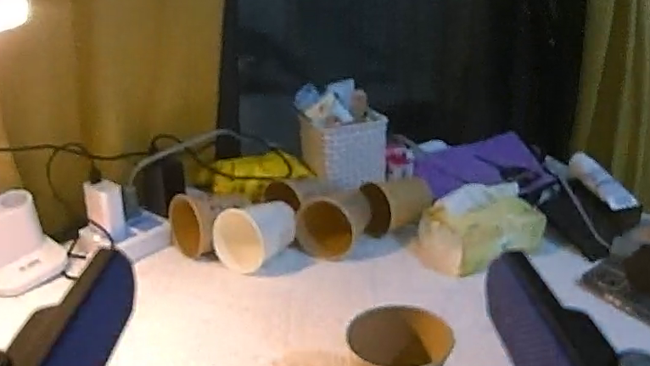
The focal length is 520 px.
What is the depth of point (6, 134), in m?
0.516
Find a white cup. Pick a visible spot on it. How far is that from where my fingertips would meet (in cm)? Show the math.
Where the fingertips would meet: at (304, 257), depth ~ 13.1 cm
White cup: at (246, 237), depth ~ 54.0 cm
Ahead = object depth - fingertip depth = 54.0 - 13.1 = 40.9 cm
Right of the fingertips ~ -6.2 cm
Down from the fingertips ~ 8.8 cm
Straight-line distance = sqrt(ahead**2 + right**2 + down**2) = sqrt(40.9**2 + (-6.2)**2 + 8.8**2) = 42.3 cm
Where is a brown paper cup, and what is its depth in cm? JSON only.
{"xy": [396, 348], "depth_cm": 35.5}
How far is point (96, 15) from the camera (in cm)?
54.4
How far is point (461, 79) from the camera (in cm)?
128.8
